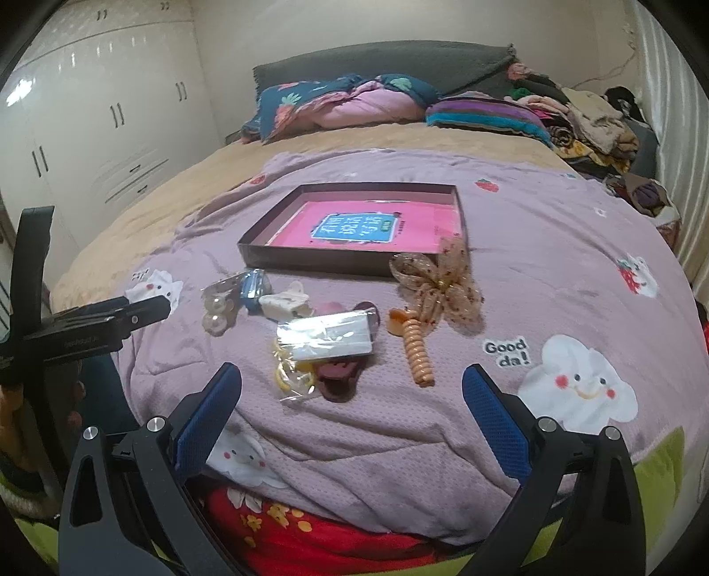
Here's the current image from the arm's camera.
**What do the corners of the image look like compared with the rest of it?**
The corners are dark, with a rounded black edge around the view.

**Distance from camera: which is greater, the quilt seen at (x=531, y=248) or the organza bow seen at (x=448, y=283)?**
quilt

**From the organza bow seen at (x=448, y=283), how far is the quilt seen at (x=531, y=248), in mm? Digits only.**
180

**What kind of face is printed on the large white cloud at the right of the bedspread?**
It is a smiling face with pink cheeks.

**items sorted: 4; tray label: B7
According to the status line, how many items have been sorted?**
4 items

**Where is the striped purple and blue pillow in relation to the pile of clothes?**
It lies on the bed just to the left of the pile of clothes.

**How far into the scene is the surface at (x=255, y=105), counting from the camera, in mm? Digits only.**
2091

